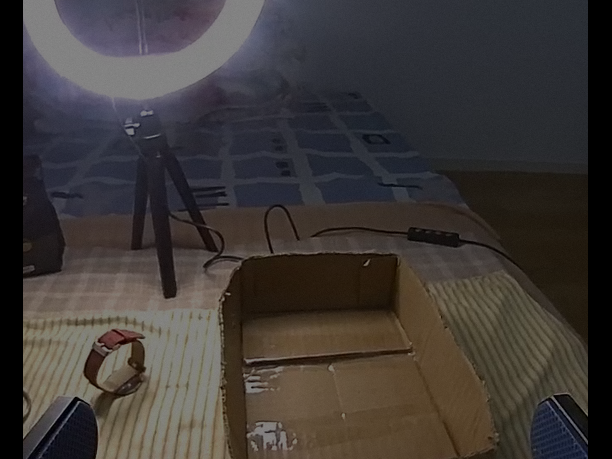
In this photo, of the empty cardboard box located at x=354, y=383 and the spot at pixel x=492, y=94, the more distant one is the spot at pixel x=492, y=94.
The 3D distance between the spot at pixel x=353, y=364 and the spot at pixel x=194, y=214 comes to 11.5in.
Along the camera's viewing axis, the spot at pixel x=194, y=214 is 24.8in out.
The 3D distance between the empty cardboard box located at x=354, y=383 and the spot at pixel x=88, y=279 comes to 13.7in.
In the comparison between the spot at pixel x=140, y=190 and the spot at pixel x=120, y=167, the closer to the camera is the spot at pixel x=140, y=190.
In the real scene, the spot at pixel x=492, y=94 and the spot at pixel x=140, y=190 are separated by 63.8in, point to point.
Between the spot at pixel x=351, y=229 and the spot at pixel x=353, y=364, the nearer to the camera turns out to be the spot at pixel x=353, y=364.
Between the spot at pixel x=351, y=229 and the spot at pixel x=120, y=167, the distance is 20.9in.
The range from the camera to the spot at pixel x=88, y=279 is 23.0in.
